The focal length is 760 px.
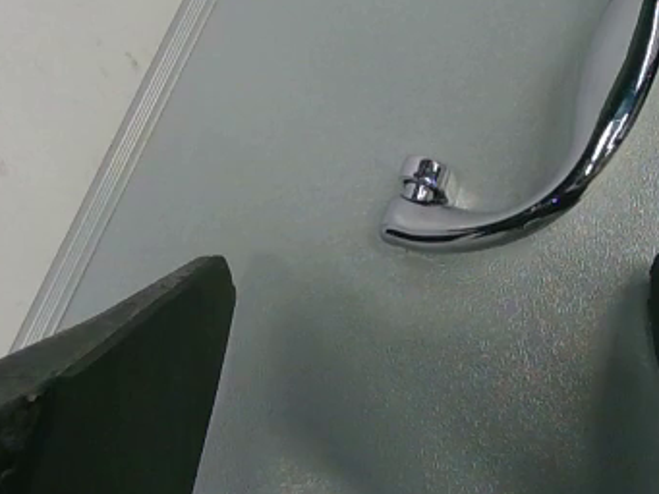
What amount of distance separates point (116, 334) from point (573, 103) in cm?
9.9

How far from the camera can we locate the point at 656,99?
14.7 cm

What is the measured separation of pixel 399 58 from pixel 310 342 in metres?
0.07

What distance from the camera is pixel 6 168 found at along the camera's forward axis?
38.4 centimetres

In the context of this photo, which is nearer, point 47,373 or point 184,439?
point 47,373

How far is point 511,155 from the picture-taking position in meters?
0.15

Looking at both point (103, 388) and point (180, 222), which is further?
point (180, 222)

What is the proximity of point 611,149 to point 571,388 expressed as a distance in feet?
0.15

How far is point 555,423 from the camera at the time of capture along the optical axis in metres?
0.14

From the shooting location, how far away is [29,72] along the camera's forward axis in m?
0.39

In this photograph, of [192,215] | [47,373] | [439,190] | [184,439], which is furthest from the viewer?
[192,215]

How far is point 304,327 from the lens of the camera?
0.530 ft

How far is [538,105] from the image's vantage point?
0.505ft

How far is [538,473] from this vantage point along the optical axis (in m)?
0.14

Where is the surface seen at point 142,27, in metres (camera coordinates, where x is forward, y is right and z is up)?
(0.380, -0.091, 0.108)

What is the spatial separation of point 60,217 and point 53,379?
0.958ft

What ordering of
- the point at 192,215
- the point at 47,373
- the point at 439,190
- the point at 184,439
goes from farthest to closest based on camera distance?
the point at 192,215, the point at 439,190, the point at 184,439, the point at 47,373

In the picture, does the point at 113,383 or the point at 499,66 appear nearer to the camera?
the point at 113,383

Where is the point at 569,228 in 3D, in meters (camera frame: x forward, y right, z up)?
(0.147, 0.048, 0.004)

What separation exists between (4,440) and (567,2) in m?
0.13

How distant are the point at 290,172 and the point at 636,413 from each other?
3.43 inches

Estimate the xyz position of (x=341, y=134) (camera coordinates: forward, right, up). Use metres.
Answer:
(0.166, 0.003, 0.025)

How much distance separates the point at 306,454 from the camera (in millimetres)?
158
